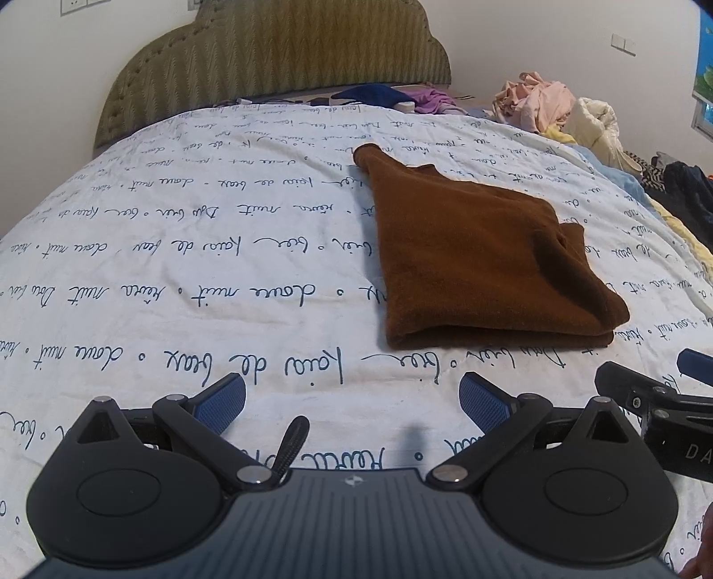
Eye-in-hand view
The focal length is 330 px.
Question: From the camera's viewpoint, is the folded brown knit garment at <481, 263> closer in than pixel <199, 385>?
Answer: no

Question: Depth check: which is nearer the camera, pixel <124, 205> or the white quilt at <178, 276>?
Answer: the white quilt at <178, 276>

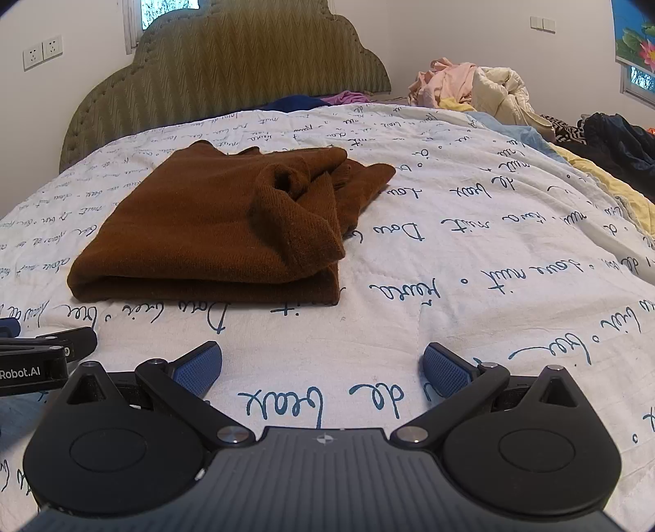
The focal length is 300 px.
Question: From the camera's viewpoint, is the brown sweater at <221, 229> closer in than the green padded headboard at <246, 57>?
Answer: yes

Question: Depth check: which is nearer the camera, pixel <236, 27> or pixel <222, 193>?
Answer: pixel <222, 193>

